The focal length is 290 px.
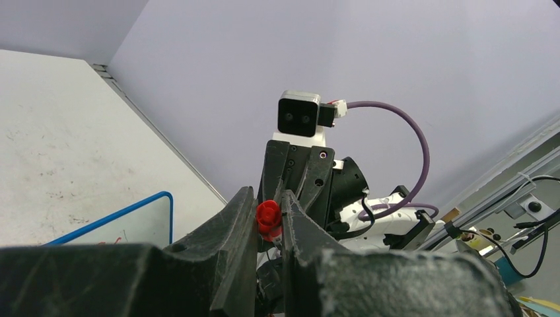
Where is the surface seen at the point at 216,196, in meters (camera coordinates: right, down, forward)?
(-0.174, 0.098, 0.814)

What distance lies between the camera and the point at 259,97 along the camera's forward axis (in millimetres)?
798

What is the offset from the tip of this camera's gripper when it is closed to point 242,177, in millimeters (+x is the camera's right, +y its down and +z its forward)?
(-104, 31, 711)

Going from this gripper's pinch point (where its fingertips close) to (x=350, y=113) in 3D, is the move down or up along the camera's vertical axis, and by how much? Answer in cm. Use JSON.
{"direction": "up", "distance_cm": 14.4}

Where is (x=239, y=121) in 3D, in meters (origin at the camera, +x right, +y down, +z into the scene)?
(-0.112, -0.117, 0.827)

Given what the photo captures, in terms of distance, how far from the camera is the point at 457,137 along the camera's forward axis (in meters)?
0.697

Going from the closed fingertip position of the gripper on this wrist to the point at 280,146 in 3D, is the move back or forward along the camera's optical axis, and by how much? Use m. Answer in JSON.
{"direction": "forward", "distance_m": 0.126}

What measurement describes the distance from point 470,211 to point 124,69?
41.13 inches

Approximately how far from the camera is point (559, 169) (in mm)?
593

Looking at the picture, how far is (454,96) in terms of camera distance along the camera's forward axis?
68.1 cm

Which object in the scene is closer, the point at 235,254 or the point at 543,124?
the point at 235,254

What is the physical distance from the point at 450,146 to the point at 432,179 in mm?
94

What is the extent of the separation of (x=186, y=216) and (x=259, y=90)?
0.385m

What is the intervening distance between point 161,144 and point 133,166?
14.7 centimetres

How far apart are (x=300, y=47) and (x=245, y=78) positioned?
0.169m

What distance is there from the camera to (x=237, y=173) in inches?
33.93

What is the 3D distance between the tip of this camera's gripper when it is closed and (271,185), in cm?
9.8

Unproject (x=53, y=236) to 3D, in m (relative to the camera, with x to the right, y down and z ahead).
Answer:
(-0.341, 0.113, 0.427)

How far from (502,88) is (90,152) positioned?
925 mm

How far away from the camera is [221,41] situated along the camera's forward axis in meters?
0.791

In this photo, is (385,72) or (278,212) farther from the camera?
(385,72)

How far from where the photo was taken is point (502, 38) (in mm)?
634

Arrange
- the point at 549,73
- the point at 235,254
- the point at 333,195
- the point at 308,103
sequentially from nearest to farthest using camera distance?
the point at 235,254, the point at 308,103, the point at 333,195, the point at 549,73

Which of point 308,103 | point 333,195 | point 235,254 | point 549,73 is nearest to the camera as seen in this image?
point 235,254

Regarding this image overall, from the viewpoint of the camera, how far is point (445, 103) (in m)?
0.689

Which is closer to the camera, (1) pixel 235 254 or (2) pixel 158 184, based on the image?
(1) pixel 235 254

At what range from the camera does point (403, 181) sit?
0.748m
